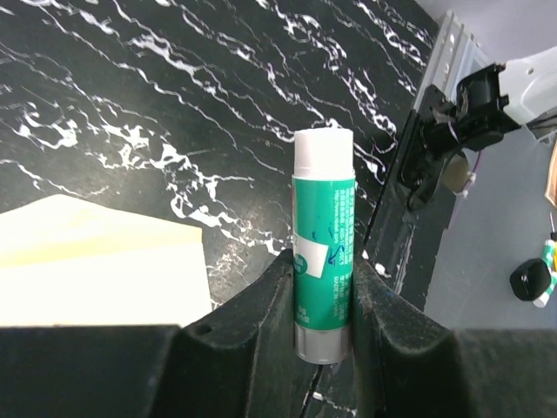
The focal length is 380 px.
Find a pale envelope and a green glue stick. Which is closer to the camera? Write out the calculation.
Pale envelope: at (78, 263), depth ≈ 30.5 cm
Green glue stick: at (324, 183), depth ≈ 10.4 cm
Depths: 10.4 < 30.5
Closer: green glue stick
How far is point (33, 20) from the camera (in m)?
0.326
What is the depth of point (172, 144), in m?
0.370
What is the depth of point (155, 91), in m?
0.371
